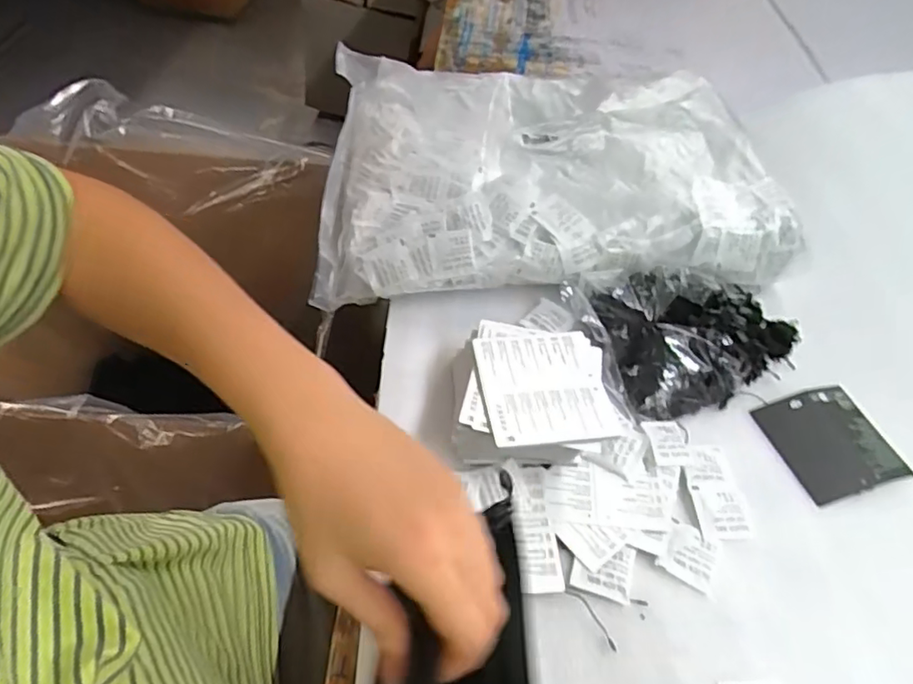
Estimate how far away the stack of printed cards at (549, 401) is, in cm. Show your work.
Opposite edges: (453, 424), (625, 424)
Physical size ≈ 13.3 cm
Apparent size = 625 − 453 = 172 px
Focal length ≈ 590 px
Depth = focal length × physical size ÷ apparent size = 590 × 13.3 ÷ 172 = 45.6 cm
